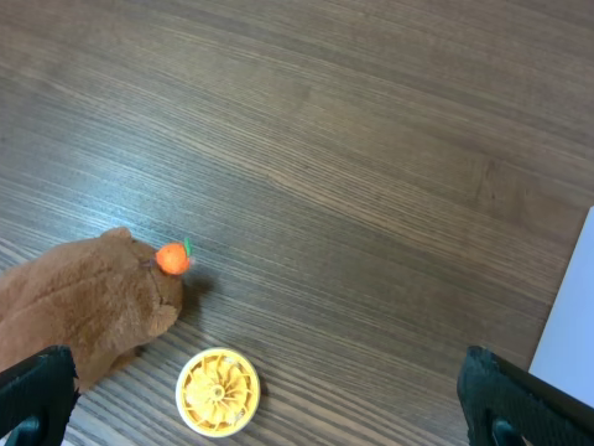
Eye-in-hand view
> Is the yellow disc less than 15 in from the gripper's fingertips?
Yes.
